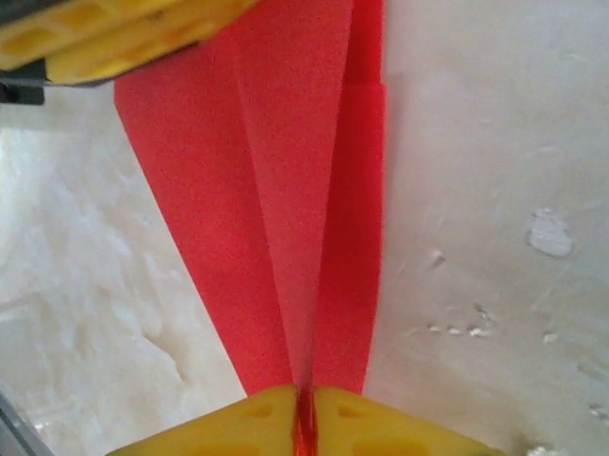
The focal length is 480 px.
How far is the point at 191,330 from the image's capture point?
142 millimetres

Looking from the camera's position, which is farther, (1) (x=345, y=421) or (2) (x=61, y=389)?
(2) (x=61, y=389)

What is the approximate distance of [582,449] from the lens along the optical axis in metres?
0.075

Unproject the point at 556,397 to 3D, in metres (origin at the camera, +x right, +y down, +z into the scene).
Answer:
(0.041, 0.028, 0.077)

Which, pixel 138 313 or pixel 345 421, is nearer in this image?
pixel 345 421

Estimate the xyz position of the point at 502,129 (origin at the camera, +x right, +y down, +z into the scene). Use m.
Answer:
(0.033, -0.017, 0.080)

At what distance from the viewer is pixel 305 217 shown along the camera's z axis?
0.099 metres

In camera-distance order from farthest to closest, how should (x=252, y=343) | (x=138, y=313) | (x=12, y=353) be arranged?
(x=12, y=353) → (x=138, y=313) → (x=252, y=343)

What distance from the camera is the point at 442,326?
90 millimetres

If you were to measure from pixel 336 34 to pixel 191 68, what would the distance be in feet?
0.153

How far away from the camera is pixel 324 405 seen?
3.15 inches

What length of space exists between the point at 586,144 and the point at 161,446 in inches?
3.03

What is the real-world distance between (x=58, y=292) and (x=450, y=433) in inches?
7.22

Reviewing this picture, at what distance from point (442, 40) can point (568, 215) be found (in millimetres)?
38

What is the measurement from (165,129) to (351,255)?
6.9cm

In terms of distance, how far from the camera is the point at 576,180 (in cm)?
7.4

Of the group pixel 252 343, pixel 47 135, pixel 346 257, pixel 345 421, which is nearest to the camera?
pixel 345 421

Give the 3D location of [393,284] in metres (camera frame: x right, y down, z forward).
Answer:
(0.018, 0.011, 0.096)

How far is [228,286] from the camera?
0.119 metres

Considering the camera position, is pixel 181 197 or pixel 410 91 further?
pixel 181 197

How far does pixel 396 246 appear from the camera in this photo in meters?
0.095

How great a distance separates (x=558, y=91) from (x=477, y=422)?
0.059 metres

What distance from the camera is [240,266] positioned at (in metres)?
0.115
